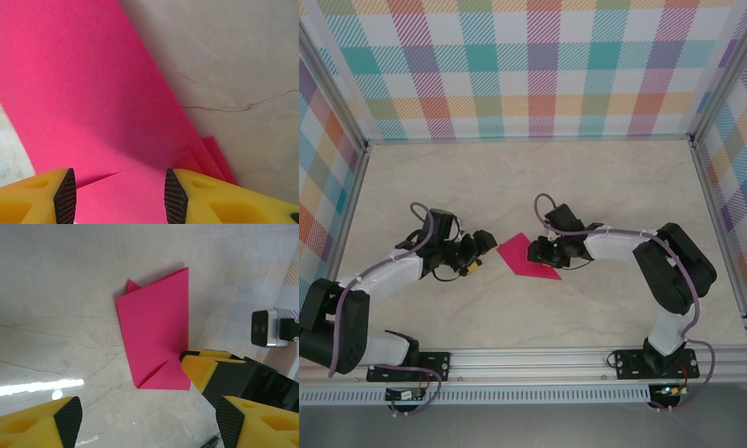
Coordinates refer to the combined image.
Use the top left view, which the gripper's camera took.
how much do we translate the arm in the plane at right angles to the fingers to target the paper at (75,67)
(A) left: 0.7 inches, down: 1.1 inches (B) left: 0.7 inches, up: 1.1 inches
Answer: B
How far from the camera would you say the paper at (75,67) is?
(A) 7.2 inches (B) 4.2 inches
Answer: B
